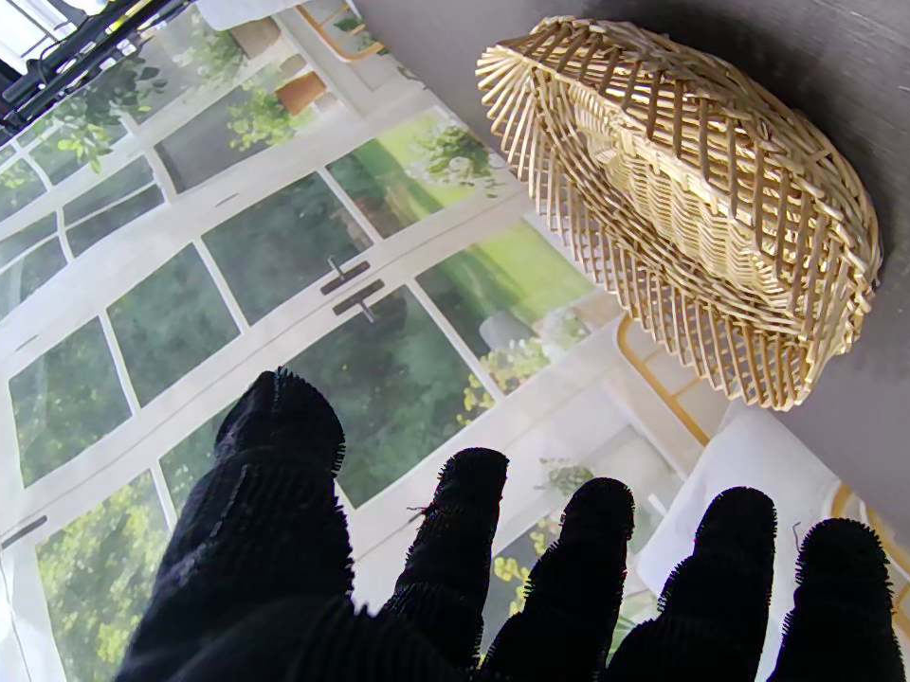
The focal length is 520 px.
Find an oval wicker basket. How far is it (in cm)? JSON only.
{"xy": [687, 208], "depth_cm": 35.9}
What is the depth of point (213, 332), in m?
0.72
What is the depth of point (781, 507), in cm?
50.6
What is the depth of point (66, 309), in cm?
78.5
